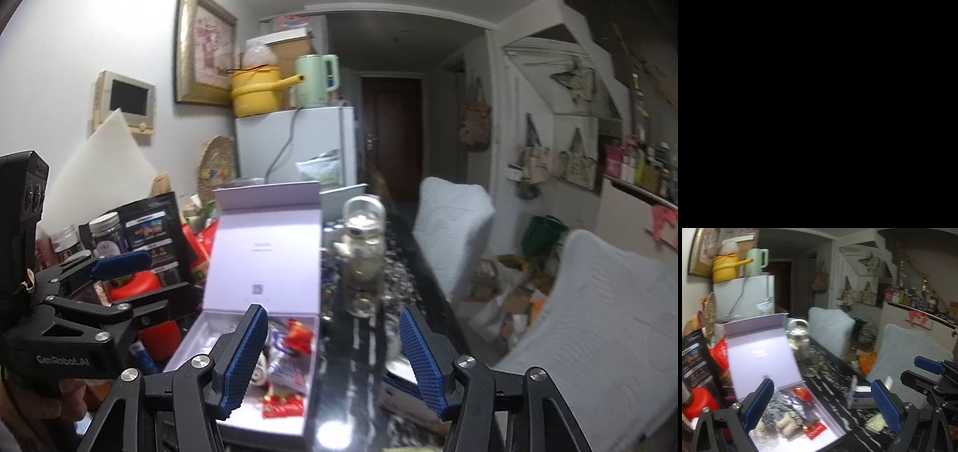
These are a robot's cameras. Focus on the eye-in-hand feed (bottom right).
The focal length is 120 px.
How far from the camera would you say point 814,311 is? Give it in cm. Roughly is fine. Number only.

91

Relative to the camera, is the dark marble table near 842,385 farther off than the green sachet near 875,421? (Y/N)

Y

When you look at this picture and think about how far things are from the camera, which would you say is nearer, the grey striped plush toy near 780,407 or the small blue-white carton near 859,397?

grey striped plush toy

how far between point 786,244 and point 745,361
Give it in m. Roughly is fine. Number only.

2.55

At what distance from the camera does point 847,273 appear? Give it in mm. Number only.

1935

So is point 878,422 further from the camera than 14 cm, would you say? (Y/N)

Y

